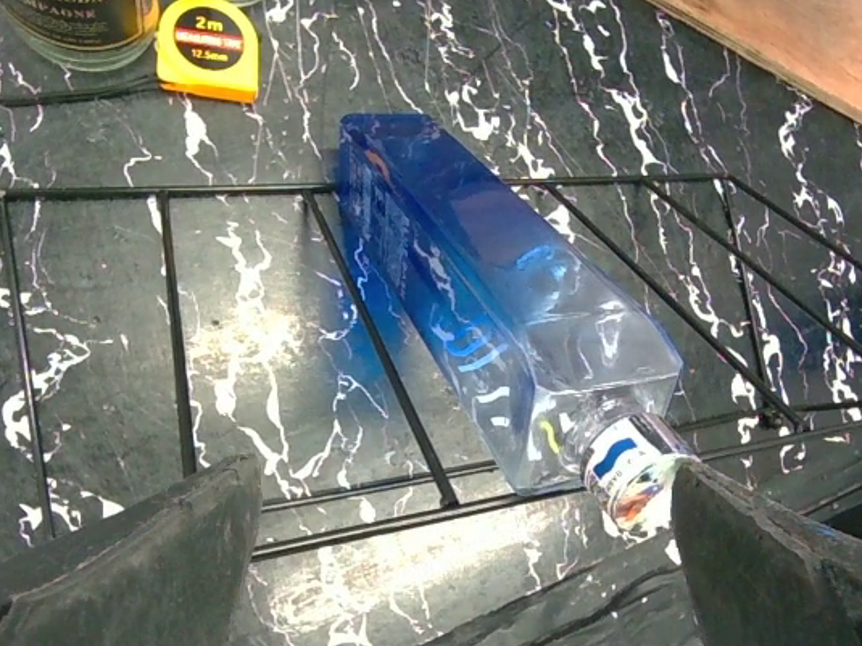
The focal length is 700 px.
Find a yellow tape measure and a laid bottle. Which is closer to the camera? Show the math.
Yellow tape measure: at (208, 41), depth: about 40.8 cm
Laid bottle: at (555, 356), depth: about 23.2 cm
Comparison: 23.2 < 40.8
Closer: laid bottle
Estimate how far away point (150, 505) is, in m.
0.111
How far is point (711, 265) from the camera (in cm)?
55.4
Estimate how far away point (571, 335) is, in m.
0.239
